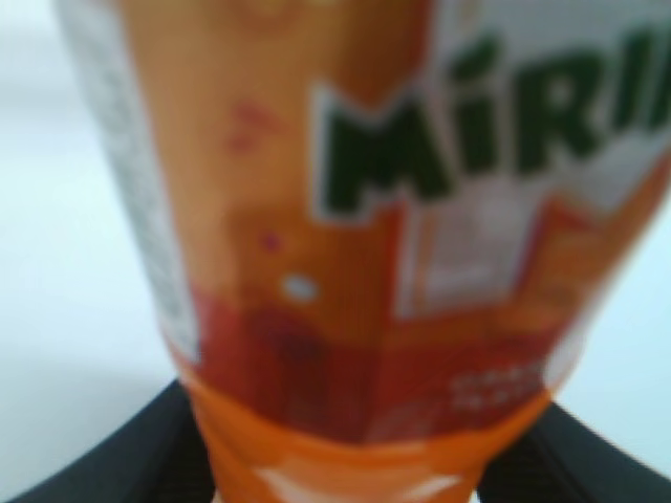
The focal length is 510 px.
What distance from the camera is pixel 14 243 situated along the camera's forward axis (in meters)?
0.208

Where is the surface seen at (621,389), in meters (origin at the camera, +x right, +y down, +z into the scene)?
(0.091, 0.049, 0.166)

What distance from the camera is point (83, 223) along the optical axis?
216mm

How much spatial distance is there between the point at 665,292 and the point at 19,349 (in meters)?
0.228

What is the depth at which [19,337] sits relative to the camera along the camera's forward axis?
17.6cm

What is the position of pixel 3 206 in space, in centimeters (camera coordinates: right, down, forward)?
(-14.3, -1.2, 22.4)

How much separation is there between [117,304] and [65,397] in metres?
0.037

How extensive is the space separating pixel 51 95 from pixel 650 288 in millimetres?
305

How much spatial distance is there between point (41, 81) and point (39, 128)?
51 mm

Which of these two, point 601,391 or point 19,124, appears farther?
point 19,124

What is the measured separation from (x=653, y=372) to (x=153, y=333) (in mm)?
166

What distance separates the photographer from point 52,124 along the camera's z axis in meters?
0.268

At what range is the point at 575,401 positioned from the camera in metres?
0.162

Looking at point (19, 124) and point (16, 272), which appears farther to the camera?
point (19, 124)

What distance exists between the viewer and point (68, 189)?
0.232m

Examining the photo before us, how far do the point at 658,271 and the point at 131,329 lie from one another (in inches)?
7.71

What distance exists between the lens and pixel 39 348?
0.173 meters

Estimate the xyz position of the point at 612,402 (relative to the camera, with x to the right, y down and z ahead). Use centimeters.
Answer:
(8.7, 5.3, 16.3)

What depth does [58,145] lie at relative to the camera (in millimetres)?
255

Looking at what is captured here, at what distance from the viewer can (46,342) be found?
175mm
